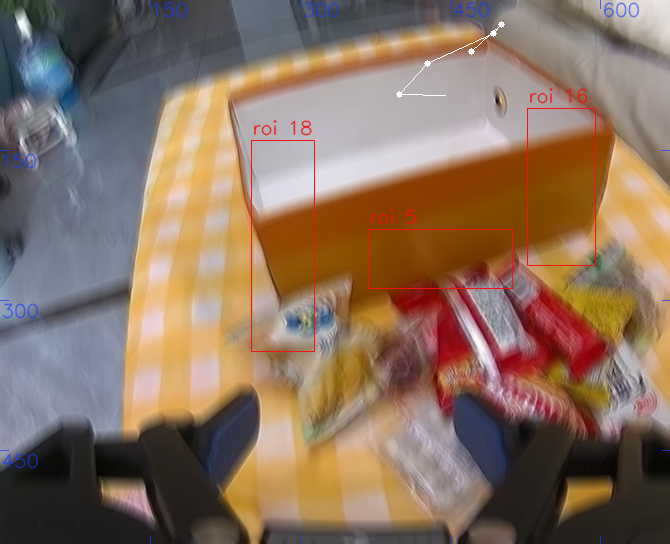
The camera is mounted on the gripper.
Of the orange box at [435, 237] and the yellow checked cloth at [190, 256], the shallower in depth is the orange box.
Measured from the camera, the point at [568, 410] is 25 cm away.
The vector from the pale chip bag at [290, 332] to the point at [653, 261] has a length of 33 cm.
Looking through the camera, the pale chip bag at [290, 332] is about 29 cm away.
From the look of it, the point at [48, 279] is 112 cm from the camera.
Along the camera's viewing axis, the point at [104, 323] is 97 cm out.
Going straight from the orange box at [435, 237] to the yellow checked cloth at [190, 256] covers 24 cm.
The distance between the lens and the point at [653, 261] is 36 cm.
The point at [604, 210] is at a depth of 41 cm.
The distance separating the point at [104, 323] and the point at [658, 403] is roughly 103 cm.
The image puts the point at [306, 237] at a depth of 31 cm.
